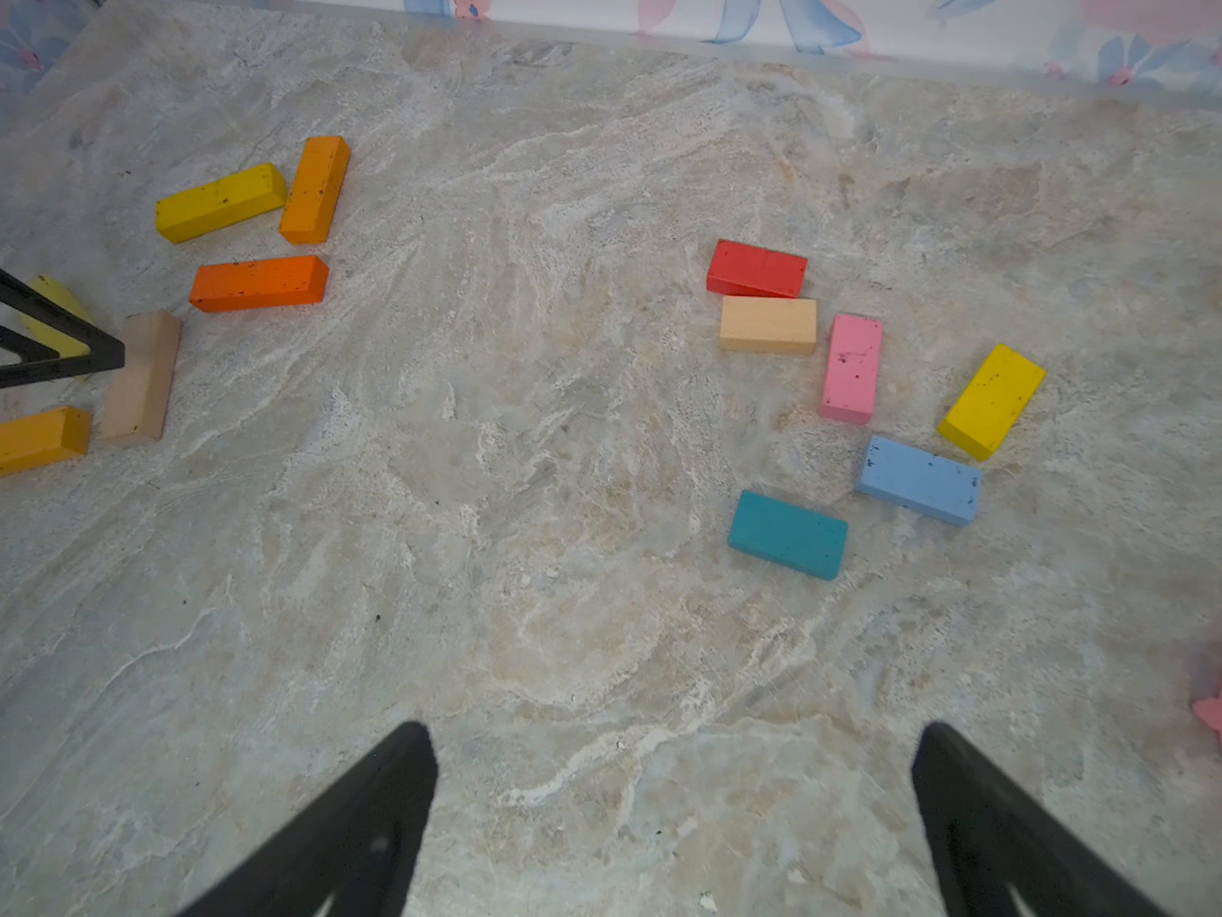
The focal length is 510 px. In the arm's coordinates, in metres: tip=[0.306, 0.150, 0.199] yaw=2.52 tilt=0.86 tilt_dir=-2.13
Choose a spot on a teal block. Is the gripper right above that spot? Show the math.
Teal block: pixel (787, 532)
Where the gripper would land: (705, 709)
Offset right in the picture ≈ 0.045 m
Offset up in the picture ≈ 0.083 m
Picture right, in the arm's axes = (cos(yaw), sin(yaw)) = (cos(2.52), sin(2.52)) = (-0.813, 0.582)
Picture up, in the arm's axes = (-sin(yaw), cos(yaw)) = (-0.582, -0.813)
Move = offset right · picture right + offset up · picture up = 0.045 · (-0.813, 0.582) + 0.083 · (-0.582, -0.813) = (-0.085, -0.041) m
New position = tip + move = (0.306, 0.150) + (-0.085, -0.041) = (0.221, 0.109) m
Distance to move = √((-0.085)² + (-0.041)²) = 0.094 m
Lined up (within 0.02 m)? 0.094 ≥ 0.02, so no
